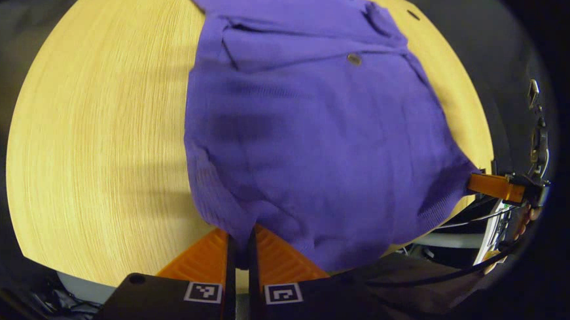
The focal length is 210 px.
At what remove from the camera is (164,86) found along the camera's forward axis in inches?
7.40

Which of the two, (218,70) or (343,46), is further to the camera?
(343,46)

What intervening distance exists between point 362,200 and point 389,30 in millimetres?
381

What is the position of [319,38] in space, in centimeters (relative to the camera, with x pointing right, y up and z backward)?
(6.1, 19.8, -25.7)

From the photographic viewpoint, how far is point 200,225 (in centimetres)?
18.1

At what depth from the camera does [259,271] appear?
89 mm

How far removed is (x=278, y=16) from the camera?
0.792ft

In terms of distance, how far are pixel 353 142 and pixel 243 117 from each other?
125 millimetres

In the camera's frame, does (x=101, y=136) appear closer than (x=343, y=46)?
Yes

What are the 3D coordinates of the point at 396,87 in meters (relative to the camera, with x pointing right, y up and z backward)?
(0.183, 0.122, -0.280)

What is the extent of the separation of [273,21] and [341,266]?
358 mm

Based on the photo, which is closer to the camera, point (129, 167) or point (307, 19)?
point (129, 167)

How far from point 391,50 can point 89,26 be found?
21.11 inches

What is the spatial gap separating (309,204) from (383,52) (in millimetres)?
311

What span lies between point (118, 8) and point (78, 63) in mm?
146

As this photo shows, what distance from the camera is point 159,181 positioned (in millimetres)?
175

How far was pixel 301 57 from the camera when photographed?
0.23 metres

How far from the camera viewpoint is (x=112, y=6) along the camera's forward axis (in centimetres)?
17.1

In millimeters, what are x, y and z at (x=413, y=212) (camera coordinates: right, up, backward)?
(180, -83, -241)

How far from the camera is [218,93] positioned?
200 millimetres

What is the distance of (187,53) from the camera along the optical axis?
202mm
